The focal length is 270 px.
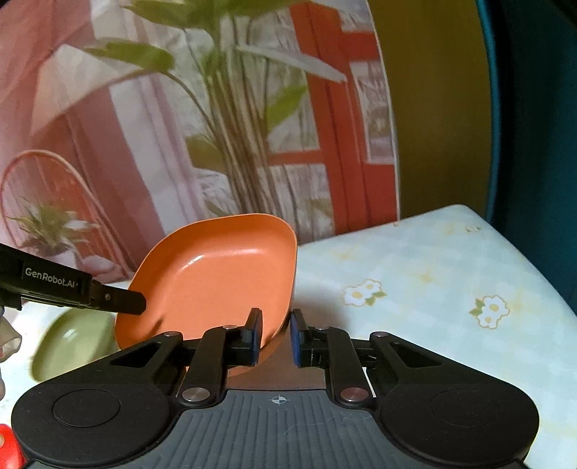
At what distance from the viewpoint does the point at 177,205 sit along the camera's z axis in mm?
400

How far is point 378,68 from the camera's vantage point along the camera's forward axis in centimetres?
27.6

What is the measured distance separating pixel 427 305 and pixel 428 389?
197 mm

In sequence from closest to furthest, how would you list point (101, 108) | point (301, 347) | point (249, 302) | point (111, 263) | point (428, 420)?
1. point (428, 420)
2. point (301, 347)
3. point (249, 302)
4. point (101, 108)
5. point (111, 263)

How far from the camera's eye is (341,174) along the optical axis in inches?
14.20

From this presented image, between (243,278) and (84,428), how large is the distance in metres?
0.160

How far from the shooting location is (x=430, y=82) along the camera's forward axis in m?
0.278

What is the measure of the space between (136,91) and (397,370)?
425 mm

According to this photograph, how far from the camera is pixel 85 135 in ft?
1.066

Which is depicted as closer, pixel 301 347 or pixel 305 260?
pixel 301 347

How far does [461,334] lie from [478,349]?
2.2cm

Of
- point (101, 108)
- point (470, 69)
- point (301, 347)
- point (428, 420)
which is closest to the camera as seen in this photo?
point (428, 420)

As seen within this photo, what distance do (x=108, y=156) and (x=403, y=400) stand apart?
0.468 metres

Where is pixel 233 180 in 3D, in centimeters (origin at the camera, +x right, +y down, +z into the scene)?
(-6.8, -10.6, 37.5)

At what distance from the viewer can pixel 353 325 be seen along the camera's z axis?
23.1 cm

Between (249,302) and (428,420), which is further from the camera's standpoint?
(249,302)

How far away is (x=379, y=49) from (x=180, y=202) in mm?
366

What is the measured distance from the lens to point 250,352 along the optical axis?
0.294ft

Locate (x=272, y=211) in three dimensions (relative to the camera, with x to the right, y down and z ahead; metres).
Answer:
(-0.012, -0.064, 0.399)

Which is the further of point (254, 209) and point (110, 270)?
point (110, 270)

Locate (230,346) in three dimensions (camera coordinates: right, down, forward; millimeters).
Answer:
(-17, 31, 88)

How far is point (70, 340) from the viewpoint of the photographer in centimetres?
27.9

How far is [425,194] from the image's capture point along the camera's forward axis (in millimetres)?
371
